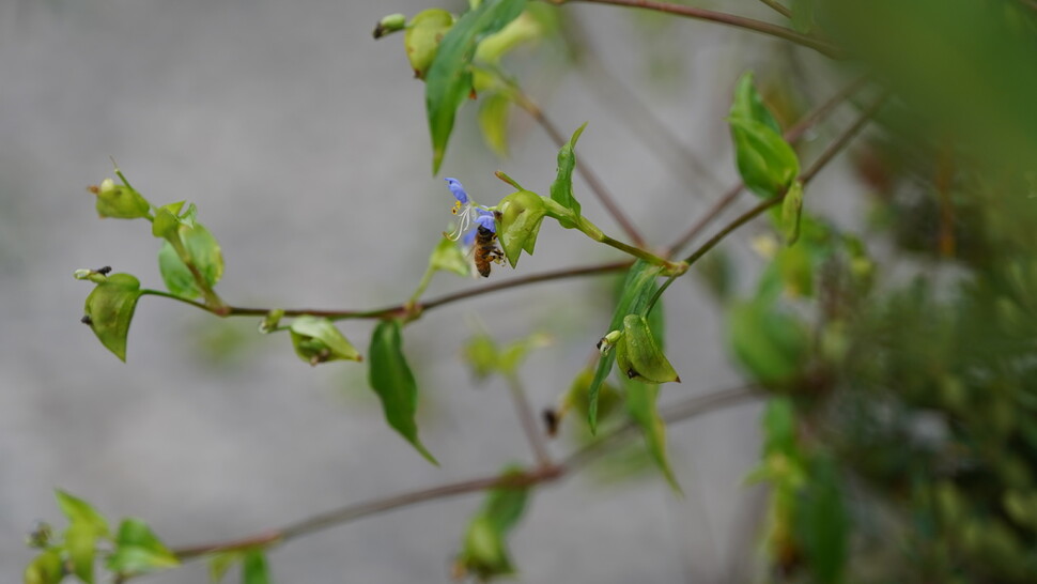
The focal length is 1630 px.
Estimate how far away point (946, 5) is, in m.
0.224
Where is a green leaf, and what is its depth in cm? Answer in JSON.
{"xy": [625, 305], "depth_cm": 34.3}
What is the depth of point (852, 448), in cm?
54.3
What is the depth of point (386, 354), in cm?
39.3
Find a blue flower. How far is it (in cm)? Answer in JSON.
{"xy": [467, 215], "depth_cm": 37.3}
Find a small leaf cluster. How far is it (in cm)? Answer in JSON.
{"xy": [92, 542], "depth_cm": 42.8}
